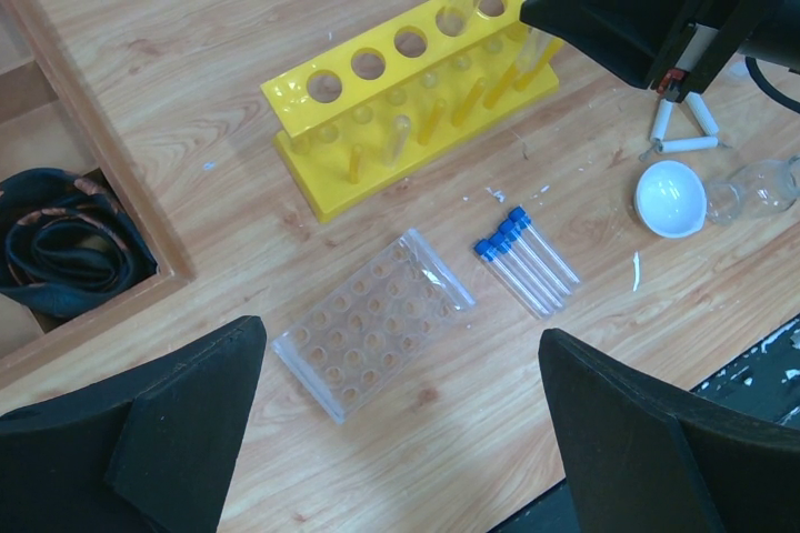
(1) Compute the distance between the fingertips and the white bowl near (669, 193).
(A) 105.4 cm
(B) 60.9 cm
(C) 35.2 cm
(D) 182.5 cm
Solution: C
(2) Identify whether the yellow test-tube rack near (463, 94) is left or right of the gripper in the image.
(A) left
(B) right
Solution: B
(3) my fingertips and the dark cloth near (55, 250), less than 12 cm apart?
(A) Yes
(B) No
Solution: B
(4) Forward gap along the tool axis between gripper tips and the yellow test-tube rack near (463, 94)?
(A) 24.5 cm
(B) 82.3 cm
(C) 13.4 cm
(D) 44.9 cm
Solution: A
